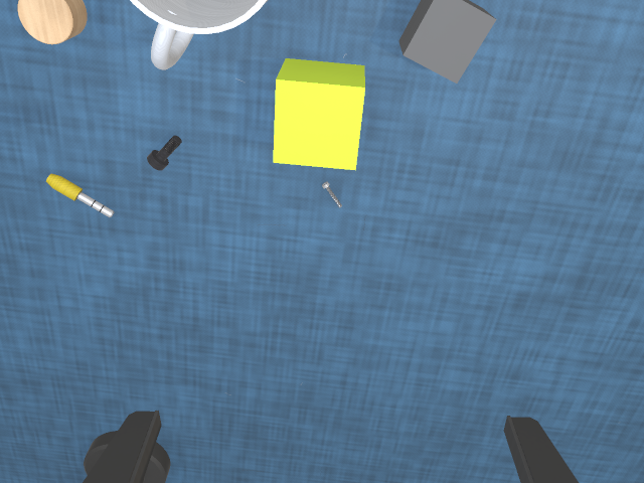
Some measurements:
- Could you tell me how far apart the cylinder at (52, 19) and the block at (318, 114) really are?
- 18.4 centimetres
- In this picture, how far from the camera is the cylinder at (52, 19)?
- 36.6 centimetres
- How much depth separates the block at (318, 114) from the surface at (404, 394)?
- 19.8 centimetres
- Let me know the depth of the plug at (75, 193).
- 44.5 centimetres
- What's the distance from my viewpoint to the surface at (319, 295)?
- 49.7 centimetres
- How far off is the bolt at (331, 193) from whoever took this picture?
- 44.0 centimetres
- Estimate the distance from the camera to the surface at (367, 66).
- 39.3 centimetres
- How far is the bolt at (331, 193) located from the plug at (75, 193)?
- 20.2 centimetres
